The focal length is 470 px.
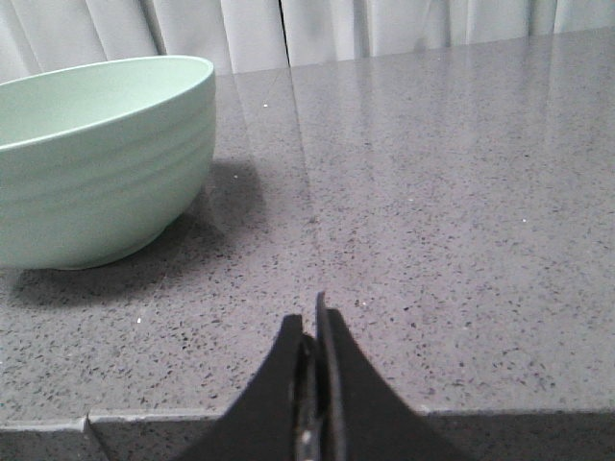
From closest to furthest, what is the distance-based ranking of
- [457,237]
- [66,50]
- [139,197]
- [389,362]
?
[389,362] < [139,197] < [457,237] < [66,50]

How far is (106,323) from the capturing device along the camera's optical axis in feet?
0.810

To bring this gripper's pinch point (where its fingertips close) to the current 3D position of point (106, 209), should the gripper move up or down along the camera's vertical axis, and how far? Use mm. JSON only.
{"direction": "up", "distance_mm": 37}

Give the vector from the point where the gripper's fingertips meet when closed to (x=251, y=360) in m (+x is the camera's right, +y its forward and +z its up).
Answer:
(-0.027, 0.093, -0.031)

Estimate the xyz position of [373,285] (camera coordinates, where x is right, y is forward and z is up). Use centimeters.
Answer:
(3.5, 24.3, -3.4)

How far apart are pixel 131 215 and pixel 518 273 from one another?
0.658ft

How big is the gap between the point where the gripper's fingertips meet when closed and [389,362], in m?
0.093

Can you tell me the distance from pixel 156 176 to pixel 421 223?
15.6 cm

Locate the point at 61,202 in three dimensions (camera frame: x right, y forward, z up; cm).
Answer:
(-11.5, 22.5, 0.8)

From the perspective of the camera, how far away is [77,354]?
9.01 inches

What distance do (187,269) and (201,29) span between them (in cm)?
55.8

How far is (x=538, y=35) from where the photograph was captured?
27.08 inches

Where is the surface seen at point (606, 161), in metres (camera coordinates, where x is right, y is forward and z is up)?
(0.205, 0.324, 0.039)

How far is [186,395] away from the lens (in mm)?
198

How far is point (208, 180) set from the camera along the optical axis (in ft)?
1.289

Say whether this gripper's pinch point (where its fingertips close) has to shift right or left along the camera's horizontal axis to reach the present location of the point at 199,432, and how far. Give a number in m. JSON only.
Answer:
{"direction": "left", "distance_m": 0.045}

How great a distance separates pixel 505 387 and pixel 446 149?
235mm

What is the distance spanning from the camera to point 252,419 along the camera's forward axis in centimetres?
7.1

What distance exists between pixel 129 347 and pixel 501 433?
0.166 m

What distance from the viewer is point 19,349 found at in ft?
0.781

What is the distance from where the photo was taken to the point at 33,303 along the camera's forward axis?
0.271 metres

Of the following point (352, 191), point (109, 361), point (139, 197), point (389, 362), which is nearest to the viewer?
point (389, 362)

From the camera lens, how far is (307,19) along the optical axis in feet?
2.312

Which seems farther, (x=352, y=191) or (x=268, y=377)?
(x=352, y=191)

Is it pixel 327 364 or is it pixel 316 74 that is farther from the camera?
pixel 316 74

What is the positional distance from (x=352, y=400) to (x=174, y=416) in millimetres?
139

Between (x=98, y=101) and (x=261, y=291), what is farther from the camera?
(x=98, y=101)
